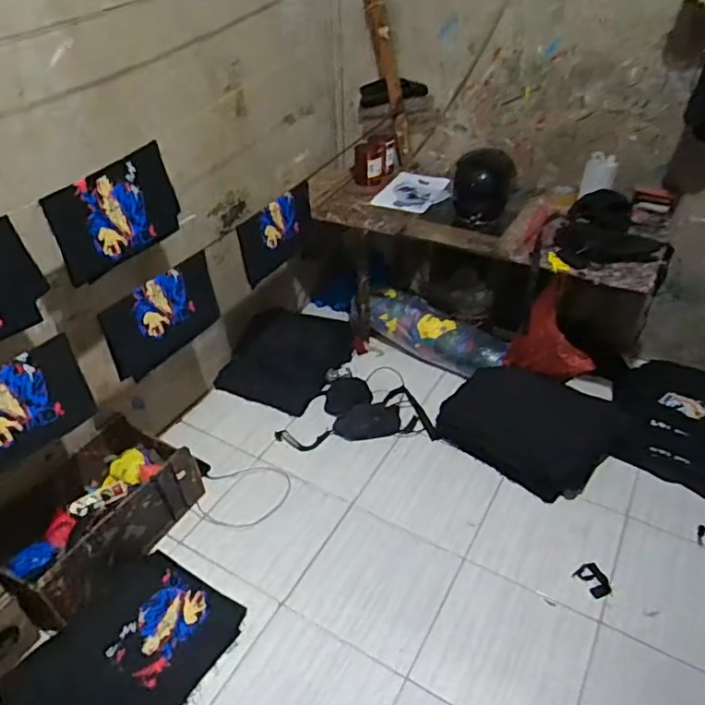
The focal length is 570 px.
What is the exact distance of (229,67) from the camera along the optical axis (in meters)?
2.116

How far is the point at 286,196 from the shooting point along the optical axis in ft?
6.940

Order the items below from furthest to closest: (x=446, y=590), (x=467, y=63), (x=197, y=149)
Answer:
(x=467, y=63), (x=197, y=149), (x=446, y=590)

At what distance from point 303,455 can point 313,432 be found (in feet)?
0.418

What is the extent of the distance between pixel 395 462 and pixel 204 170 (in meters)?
1.329

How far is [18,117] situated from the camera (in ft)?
4.629

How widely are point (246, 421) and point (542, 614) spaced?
1.375 metres

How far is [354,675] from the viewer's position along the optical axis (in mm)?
1571

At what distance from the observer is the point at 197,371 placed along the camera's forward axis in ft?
8.176

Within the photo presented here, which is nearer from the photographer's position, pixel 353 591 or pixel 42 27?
pixel 42 27

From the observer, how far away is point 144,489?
187.2cm

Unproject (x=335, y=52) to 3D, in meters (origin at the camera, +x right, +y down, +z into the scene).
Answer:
(-0.077, -1.354, 2.573)

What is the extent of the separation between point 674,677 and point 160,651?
1444 millimetres

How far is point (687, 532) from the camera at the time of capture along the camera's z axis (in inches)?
79.10

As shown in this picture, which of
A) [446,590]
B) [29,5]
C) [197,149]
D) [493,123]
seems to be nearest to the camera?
[29,5]

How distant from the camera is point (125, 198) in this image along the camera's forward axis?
5.195 feet

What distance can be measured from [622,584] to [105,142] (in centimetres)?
210.0

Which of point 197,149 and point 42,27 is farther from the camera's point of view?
point 197,149

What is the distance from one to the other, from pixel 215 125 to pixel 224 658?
1.779 meters

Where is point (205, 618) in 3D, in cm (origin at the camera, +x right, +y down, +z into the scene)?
(-44.7, 80.8, 172.5)

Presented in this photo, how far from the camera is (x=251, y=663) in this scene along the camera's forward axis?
1.635 meters

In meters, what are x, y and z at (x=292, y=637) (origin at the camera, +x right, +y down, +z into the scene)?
(-0.180, 0.846, 1.688)
